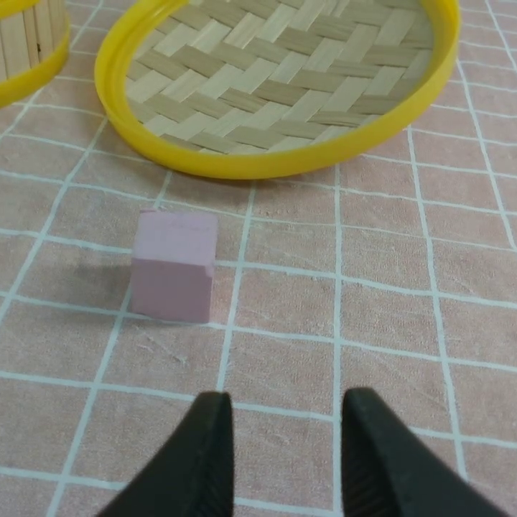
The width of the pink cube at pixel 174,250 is 3.3 centimetres.
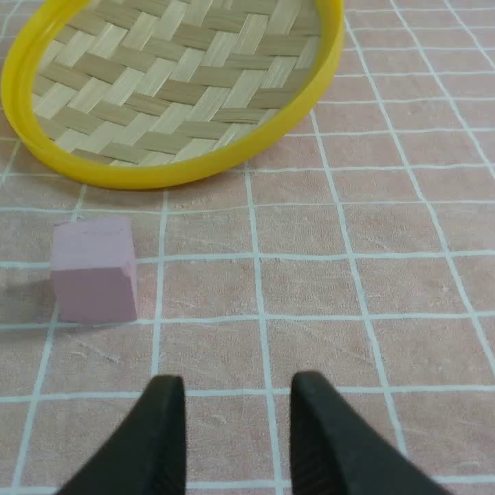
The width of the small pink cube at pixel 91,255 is 3.5 centimetres.
